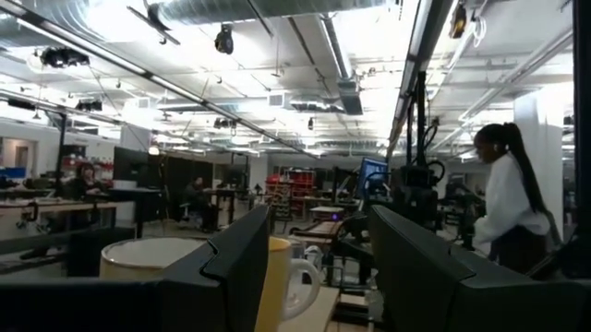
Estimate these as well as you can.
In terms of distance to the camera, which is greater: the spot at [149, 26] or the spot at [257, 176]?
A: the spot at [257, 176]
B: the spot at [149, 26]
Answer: A
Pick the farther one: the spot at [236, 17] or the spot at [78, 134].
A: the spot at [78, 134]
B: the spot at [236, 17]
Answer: A
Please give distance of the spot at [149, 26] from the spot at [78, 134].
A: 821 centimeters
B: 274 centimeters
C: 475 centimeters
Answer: B
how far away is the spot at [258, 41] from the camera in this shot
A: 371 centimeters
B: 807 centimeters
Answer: A
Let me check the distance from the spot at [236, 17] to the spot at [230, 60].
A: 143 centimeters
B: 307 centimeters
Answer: A
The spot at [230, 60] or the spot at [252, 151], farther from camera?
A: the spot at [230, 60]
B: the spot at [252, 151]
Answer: B
